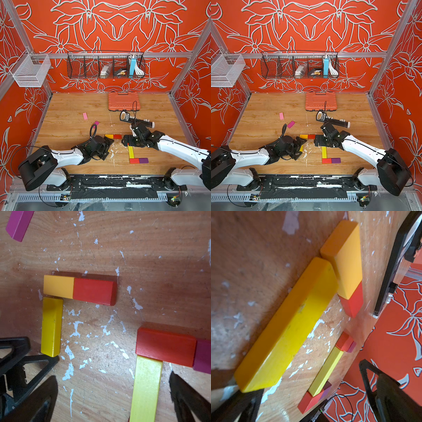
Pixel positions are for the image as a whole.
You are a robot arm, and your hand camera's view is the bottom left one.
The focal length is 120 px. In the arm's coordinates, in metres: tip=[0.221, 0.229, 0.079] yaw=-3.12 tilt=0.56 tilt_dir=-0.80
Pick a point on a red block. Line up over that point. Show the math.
Red block: pixel (94, 291)
Where the gripper would land: (134, 352)
Gap right in the image ≈ -0.051 m
Gap up in the image ≈ 0.075 m
Image right, in the arm's axes = (cos(yaw), sin(yaw)) = (cos(-3.12), sin(-3.12)) = (-1.000, -0.022)
Image up, in the arm's axes = (-sin(yaw), cos(yaw)) = (0.022, -1.000)
Move = gap right × image right + gap up × image up = -0.051 × (-1.000, -0.022) + 0.075 × (0.022, -1.000) = (0.053, -0.074) m
New position = tip + move = (0.221, 0.229) + (0.053, -0.074) = (0.274, 0.155) m
Length of the move = √(0.053² + (-0.074)²) = 0.091 m
Lined up before moving (within 0.02 m)? 0.091 ≥ 0.02, so no
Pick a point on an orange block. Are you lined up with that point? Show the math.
Orange block: pixel (58, 286)
Where the gripper would land: (134, 352)
Gap right in the image ≈ -0.114 m
Gap up in the image ≈ 0.084 m
Image right, in the arm's axes = (cos(yaw), sin(yaw)) = (cos(-3.12), sin(-3.12)) = (-1.000, -0.022)
Image up, in the arm's axes = (-sin(yaw), cos(yaw)) = (0.022, -1.000)
Move = gap right × image right + gap up × image up = -0.114 × (-1.000, -0.022) + 0.084 × (0.022, -1.000) = (0.116, -0.081) m
New position = tip + move = (0.221, 0.229) + (0.116, -0.081) = (0.337, 0.148) m
Length of the move = √(0.116² + (-0.081)²) = 0.141 m
Lined up (within 0.02 m)? 0.141 ≥ 0.02, so no
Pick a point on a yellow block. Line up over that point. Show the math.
Yellow block: pixel (51, 326)
Where the gripper would land: (134, 352)
Gap right in the image ≈ -0.133 m
Gap up in the image ≈ 0.025 m
Image right, in the arm's axes = (cos(yaw), sin(yaw)) = (cos(-3.12), sin(-3.12)) = (-1.000, -0.022)
Image up, in the arm's axes = (-sin(yaw), cos(yaw)) = (0.022, -1.000)
Move = gap right × image right + gap up × image up = -0.133 × (-1.000, -0.022) + 0.025 × (0.022, -1.000) = (0.134, -0.022) m
New position = tip + move = (0.221, 0.229) + (0.134, -0.022) = (0.355, 0.207) m
Length of the move = √(0.134² + (-0.022)²) = 0.136 m
Lined up before moving (within 0.02 m)? 0.136 ≥ 0.02, so no
